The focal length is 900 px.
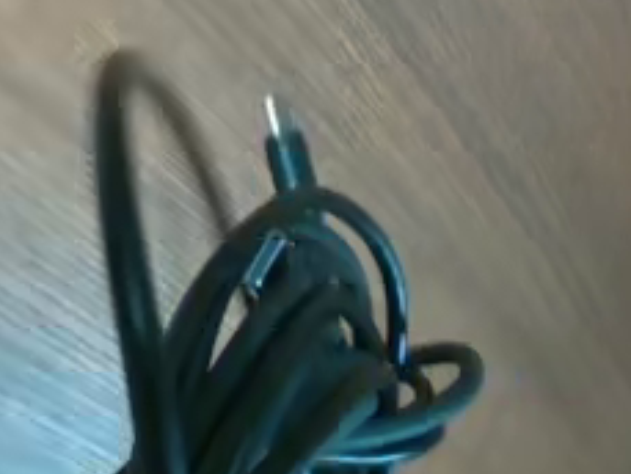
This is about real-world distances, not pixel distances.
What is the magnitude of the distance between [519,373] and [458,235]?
91 mm

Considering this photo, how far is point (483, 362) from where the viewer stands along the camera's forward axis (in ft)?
1.327

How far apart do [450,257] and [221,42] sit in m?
0.149

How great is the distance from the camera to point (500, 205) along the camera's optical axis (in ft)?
1.297

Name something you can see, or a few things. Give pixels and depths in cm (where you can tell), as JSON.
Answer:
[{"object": "plug", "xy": [279, 136], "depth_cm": 29.3}, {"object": "cables", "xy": [279, 395]}]

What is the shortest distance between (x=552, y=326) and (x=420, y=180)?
0.134 meters

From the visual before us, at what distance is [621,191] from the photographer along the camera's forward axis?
0.472 metres

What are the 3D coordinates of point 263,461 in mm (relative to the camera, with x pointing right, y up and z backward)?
(-6, -24, -95)

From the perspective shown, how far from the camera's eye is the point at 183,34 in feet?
0.851

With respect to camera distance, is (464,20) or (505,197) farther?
(505,197)

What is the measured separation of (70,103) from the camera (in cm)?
23.5

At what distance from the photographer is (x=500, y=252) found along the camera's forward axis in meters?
0.402

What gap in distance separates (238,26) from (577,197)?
8.82 inches

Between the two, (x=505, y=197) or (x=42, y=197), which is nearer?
(x=42, y=197)

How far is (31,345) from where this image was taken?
23.6cm

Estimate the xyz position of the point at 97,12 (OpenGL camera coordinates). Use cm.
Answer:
(-5.9, 6.0, -23.8)

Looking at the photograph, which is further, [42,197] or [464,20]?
[464,20]

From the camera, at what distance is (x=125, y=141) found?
0.250 metres
